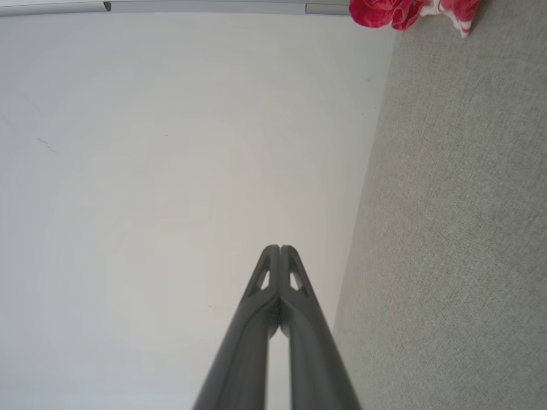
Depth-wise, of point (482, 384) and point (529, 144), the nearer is point (529, 144).
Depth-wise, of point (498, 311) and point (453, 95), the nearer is point (498, 311).
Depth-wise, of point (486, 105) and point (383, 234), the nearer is point (486, 105).
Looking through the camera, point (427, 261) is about twenty-one centimetres away.
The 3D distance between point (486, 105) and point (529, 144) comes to four centimetres.
